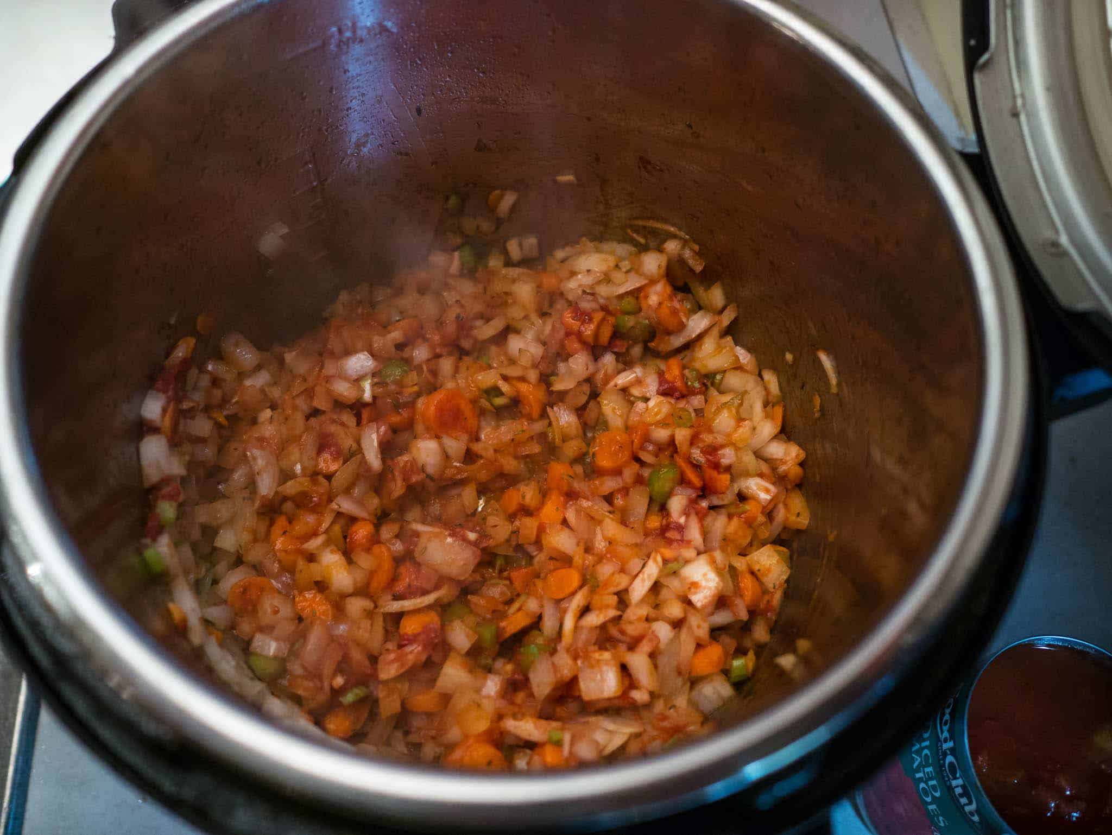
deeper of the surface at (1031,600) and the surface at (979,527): the surface at (1031,600)
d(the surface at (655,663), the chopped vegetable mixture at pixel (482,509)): 74 mm
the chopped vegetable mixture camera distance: 298 mm
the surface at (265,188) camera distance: 289 mm
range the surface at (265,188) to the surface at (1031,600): 275 mm
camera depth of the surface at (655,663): 261 mm
